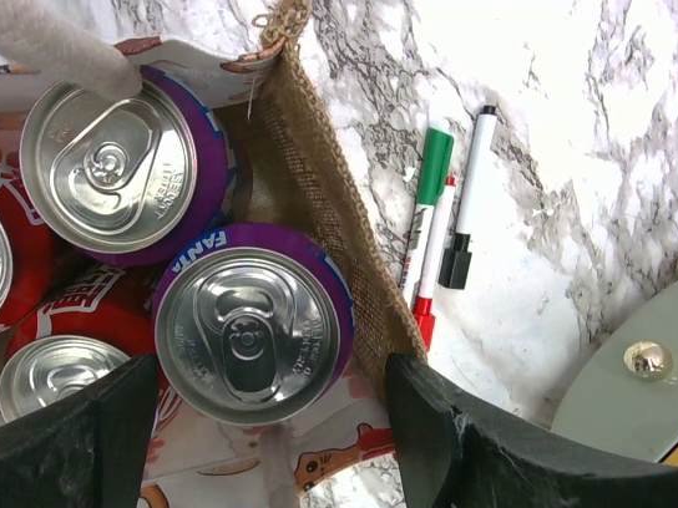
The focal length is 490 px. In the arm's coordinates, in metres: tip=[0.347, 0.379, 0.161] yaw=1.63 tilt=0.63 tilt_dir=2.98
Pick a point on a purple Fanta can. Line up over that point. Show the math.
Purple Fanta can: at (256, 311)
Going straight down, the gripper lands at: (272, 361)
Error right in the picture ≈ -0.005 m
Error up in the picture ≈ 0.017 m
Picture right, in the arm's axes = (cos(yaw), sin(yaw)) = (cos(1.63), sin(1.63)) = (-0.059, 0.998)
Picture up, in the arm's axes = (-sin(yaw), cos(yaw)) = (-0.998, -0.059)
Move = error right × picture right + error up × picture up = -0.005 × (-0.059, 0.998) + 0.017 × (-0.998, -0.059) = (-0.017, -0.006) m
Target = tip + move = (0.347, 0.379) + (-0.017, -0.006) = (0.330, 0.373) m
Distance to move = √((-0.017)² + (-0.006)²) = 0.018 m
Lined up to begin with (within 0.02 m)? 0.018 < 0.02, so yes
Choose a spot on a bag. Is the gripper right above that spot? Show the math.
Bag: at (177, 473)
Going straight down, the gripper lands at: (272, 361)
Error right in the picture ≈ -0.033 m
Error up in the picture ≈ -0.050 m
Picture right, in the arm's axes = (cos(yaw), sin(yaw)) = (cos(1.63), sin(1.63)) = (-0.059, 0.998)
Picture up, in the arm's axes = (-sin(yaw), cos(yaw)) = (-0.998, -0.059)
Move = error right × picture right + error up × picture up = -0.033 × (-0.059, 0.998) + (-0.050) × (-0.998, -0.059) = (0.052, -0.030) m
Target = tip + move = (0.347, 0.379) + (0.052, -0.030) = (0.399, 0.349) m
Distance to move = √(0.052² + (-0.030)²) = 0.060 m
Lined up (within 0.02 m)? 0.060 ≥ 0.02, so no
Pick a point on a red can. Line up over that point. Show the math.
Red can: at (45, 260)
Going straight down, the gripper lands at: (272, 361)
Error right in the picture ≈ -0.073 m
Error up in the picture ≈ 0.027 m
Picture right, in the arm's axes = (cos(yaw), sin(yaw)) = (cos(1.63), sin(1.63)) = (-0.059, 0.998)
Picture up, in the arm's axes = (-sin(yaw), cos(yaw)) = (-0.998, -0.059)
Move = error right × picture right + error up × picture up = -0.073 × (-0.059, 0.998) + 0.027 × (-0.998, -0.059) = (-0.023, -0.074) m
Target = tip + move = (0.347, 0.379) + (-0.023, -0.074) = (0.324, 0.305) m
Distance to move = √((-0.023)² + (-0.074)²) = 0.077 m
Lined up to begin with (within 0.02 m)? 0.077 ≥ 0.02, so no
